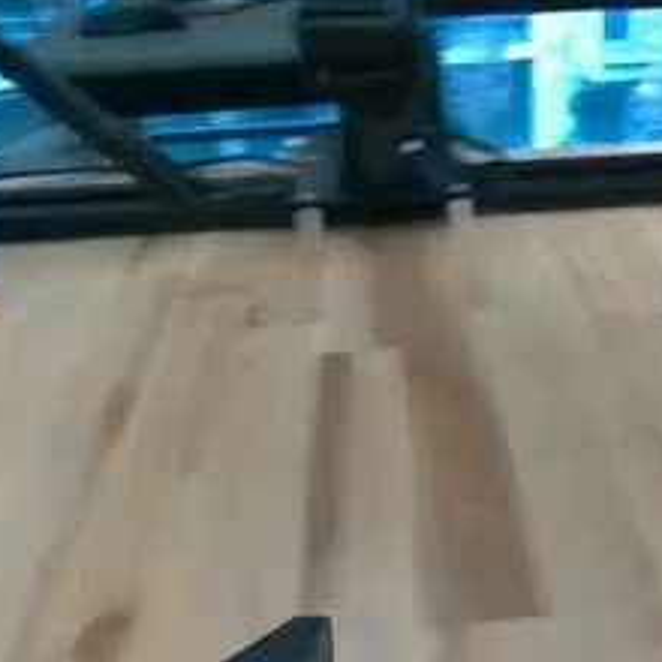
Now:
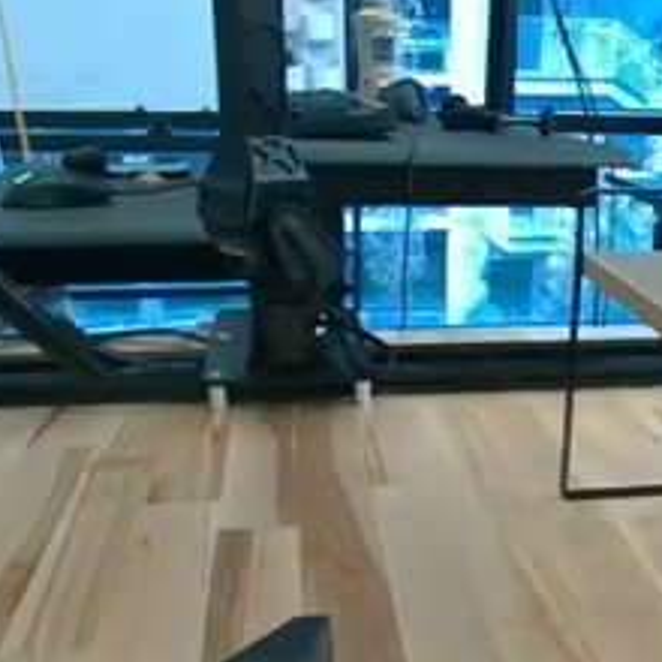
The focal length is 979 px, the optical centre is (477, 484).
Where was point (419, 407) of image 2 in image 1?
[521, 227]
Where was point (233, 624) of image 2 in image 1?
[339, 445]
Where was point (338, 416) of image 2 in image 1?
[435, 238]
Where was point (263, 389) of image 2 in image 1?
[357, 211]
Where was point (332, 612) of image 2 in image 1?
[437, 439]
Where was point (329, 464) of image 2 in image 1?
[428, 287]
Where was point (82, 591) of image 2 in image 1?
[185, 415]
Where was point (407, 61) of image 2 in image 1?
out of view
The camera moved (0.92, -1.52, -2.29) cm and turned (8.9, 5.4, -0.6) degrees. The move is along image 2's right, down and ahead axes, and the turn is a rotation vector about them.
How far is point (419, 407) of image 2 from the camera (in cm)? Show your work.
Match in image 1: (521, 227)
Lens distortion: small
With the camera's turn undone = (521, 227) rotated by (-8.9, -5.4, 0.6) degrees = (430, 384)
Parallax in y = 384 - 407 = -23 px
Pixels from centre = 384 - 484 = -100 px
Depth = (focal length × move down - pixels from centre × move ahead) / parallax = (979 × (-1.52) - (-100) × (-2.29)) / (-23) = (-1488.08 - 229) / (-23) = -1717.08 / (-23) = 74.7 cm
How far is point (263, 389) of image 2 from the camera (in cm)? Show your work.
Match in image 1: (357, 211)
Lens distortion: small
With the camera's turn undone = (357, 211) rotated by (-8.9, -5.4, 0.6) degrees = (269, 365)
Parallax in y = 365 - 389 = -24 px
Pixels from centre = 365 - 484 = -119 px
Depth = (focal length × move down - pixels from centre × move ahead) / parallax = (979 × (-1.52) - (-119) × (-2.29)) / (-24) = (-1488.08 - 272.51) / (-24) = -1760.59 / (-24) = 73.4 cm
